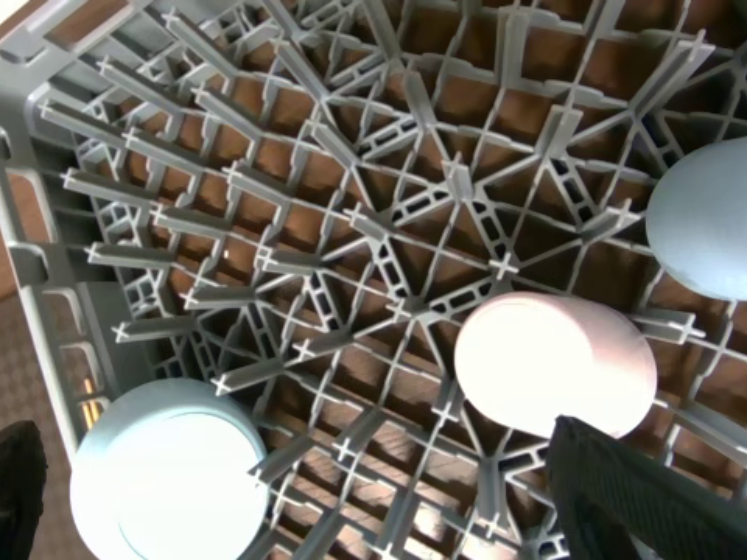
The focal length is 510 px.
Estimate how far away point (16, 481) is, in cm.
7.7
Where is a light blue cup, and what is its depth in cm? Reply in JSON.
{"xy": [725, 209], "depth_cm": 19.6}
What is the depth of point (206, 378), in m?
0.37
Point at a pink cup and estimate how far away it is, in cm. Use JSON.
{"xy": [551, 355], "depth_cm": 20.6}
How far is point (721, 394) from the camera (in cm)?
27.0
